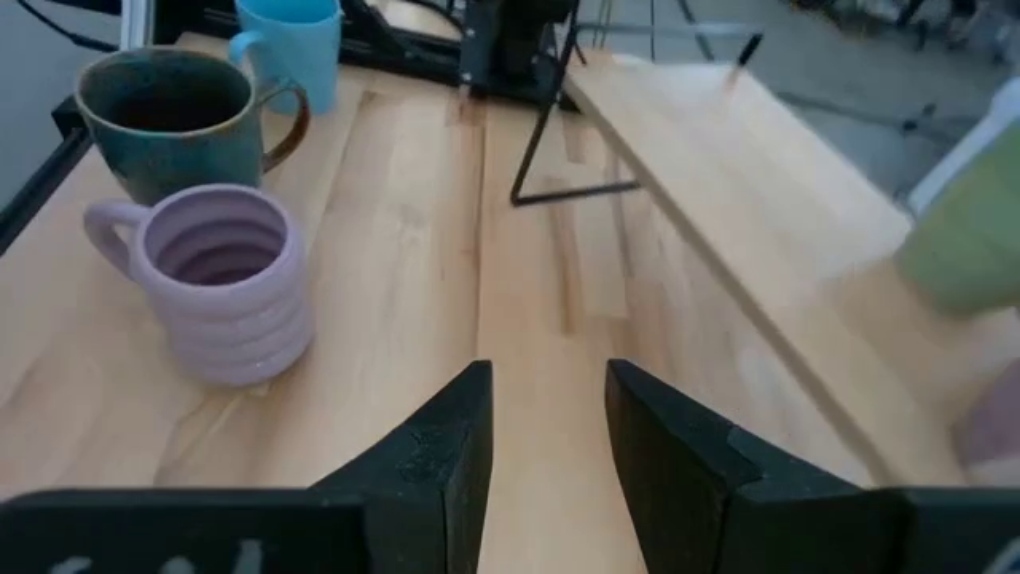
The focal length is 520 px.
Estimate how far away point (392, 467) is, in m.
0.061
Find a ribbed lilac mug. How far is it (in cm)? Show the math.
Pixel: (211, 255)
Edge pixels: (167, 198), (289, 364)
Size in pixels = sqrt((289 - 167)^2 + (364 - 198)^2) = 206 px
Physical size: about 11.9 cm
Distance from the camera = focal length * physical size / size in pixels = 520 * 11.9 / 206 = 30.0 cm
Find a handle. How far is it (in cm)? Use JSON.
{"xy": [107, 214], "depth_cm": 28.4}
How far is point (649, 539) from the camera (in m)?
0.083
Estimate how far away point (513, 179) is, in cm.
53.1
